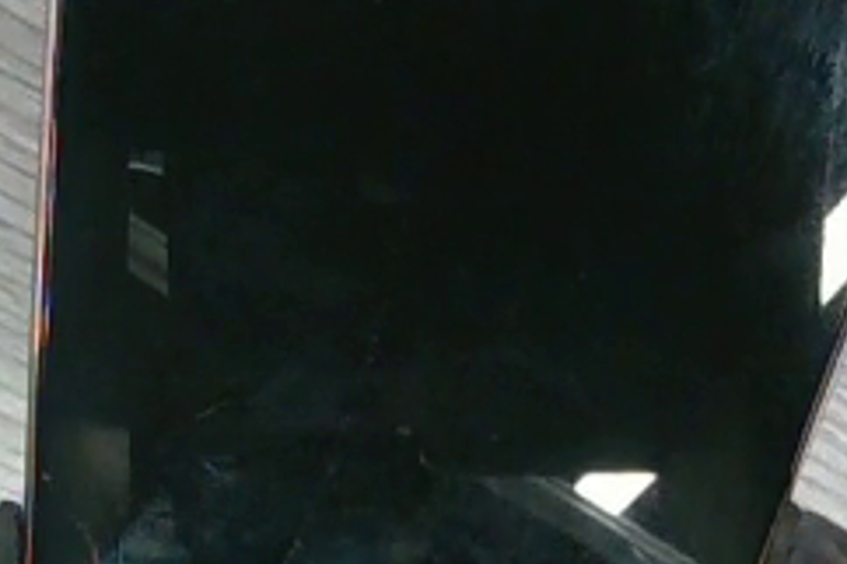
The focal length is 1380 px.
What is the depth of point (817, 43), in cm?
11.6
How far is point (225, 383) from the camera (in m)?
0.13
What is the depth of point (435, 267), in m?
0.12
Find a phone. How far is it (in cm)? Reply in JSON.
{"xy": [484, 138], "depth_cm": 11.7}
